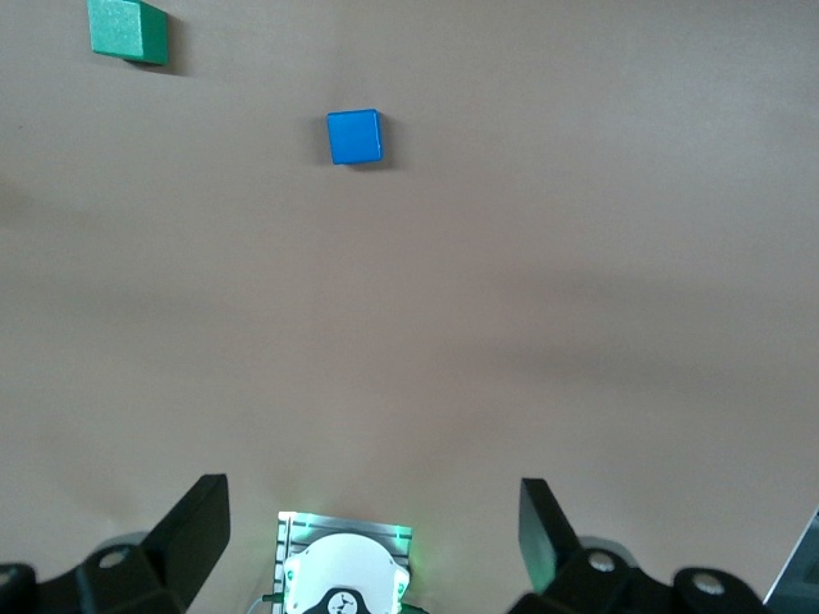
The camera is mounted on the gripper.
At what distance from the camera does the blue cube at 353,131 appear?
(a) 23.3 cm (b) 48.4 cm

b

What is the distance between the camera and the green cube at 129,31?
(a) 45.8 cm (b) 93.9 cm

a

Planning a pinch grasp: is the blue cube at 353,131 narrower than the 7 cm finger gap?
(a) No (b) Yes

b

